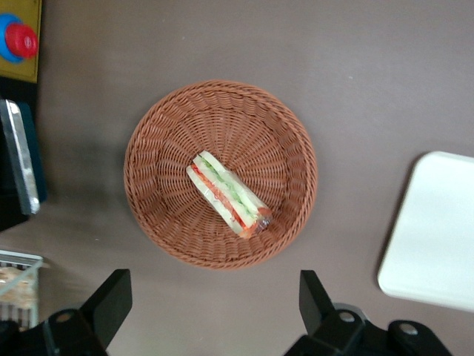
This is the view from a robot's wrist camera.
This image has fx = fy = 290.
Input: What's the sideways direction that gets the gripper clear of the red button?
Output: right
Input: Toward the sandwich: must the red button shift left or right in the frame?
Output: right
Input: How far should the round reddish-brown wicker basket at (159, 130) move left/right, up/down and forward/back, in the camera's frame, to reach where the red button at (20, 41) is? [cm] No need to be exact.
Output: left by 16; up by 10; back by 7
Input: Image-space vertical direction needed to move the round reddish-brown wicker basket at (159, 130) onto the sandwich: up or down?
Output: down
